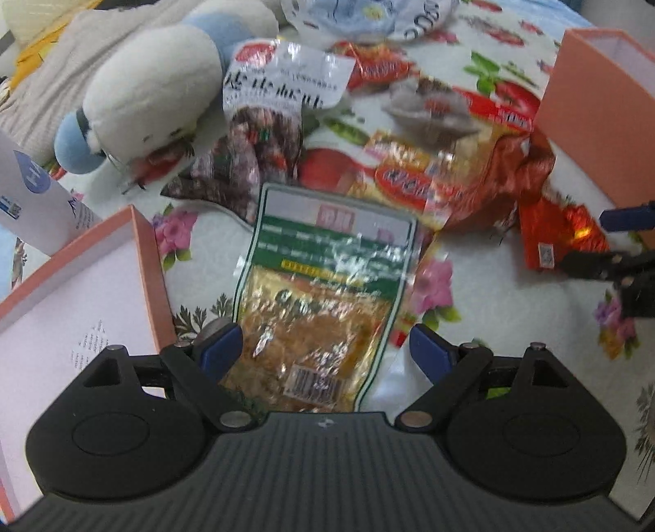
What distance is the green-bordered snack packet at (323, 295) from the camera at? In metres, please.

0.181 m

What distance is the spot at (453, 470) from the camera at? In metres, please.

0.043 m

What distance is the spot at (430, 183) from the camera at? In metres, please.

0.213 m

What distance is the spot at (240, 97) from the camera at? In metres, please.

0.209 m

